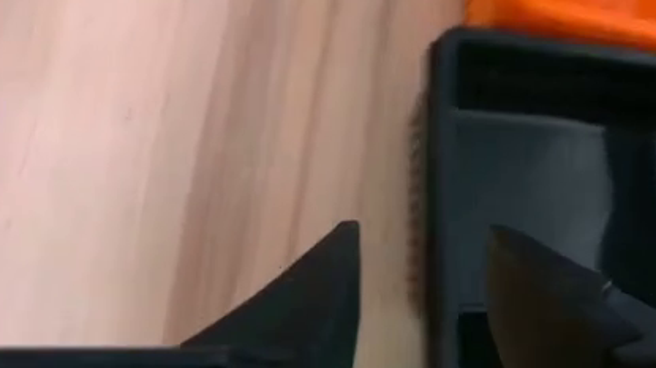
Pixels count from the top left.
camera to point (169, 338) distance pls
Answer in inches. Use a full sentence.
The estimated depth of point (169, 338) from the camera is 9.7 in.

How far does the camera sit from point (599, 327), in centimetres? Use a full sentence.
Looking through the camera, point (599, 327) is about 6.1 cm away.

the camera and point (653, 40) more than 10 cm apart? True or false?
true

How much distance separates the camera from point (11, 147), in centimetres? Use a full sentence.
From the lens, point (11, 147) is about 23.8 cm away.

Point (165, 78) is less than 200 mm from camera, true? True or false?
false

